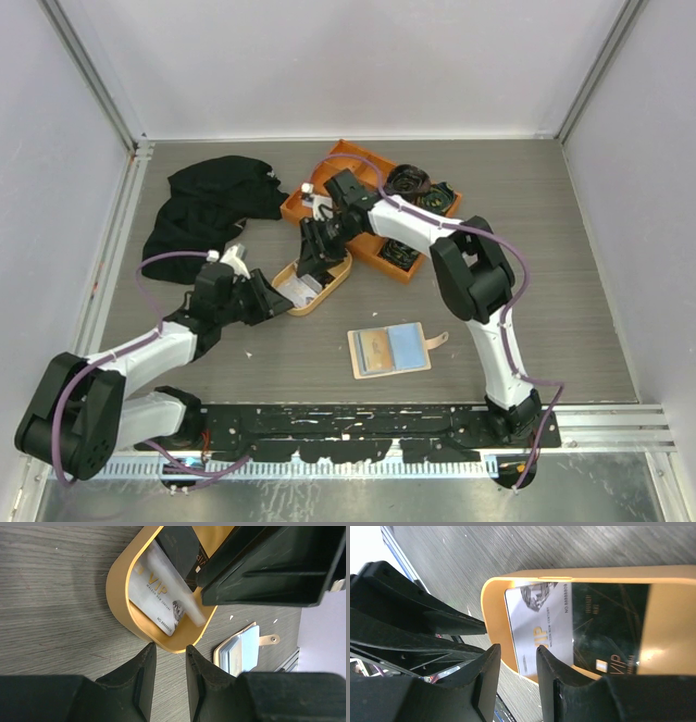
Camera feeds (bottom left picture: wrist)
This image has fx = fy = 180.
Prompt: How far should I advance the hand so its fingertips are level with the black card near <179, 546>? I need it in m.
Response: 0.103 m

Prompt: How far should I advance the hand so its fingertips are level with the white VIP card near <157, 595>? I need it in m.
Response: 0.051 m

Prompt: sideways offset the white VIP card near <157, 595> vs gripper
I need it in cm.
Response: 1.3 cm left

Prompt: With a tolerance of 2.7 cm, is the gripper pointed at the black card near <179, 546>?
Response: No

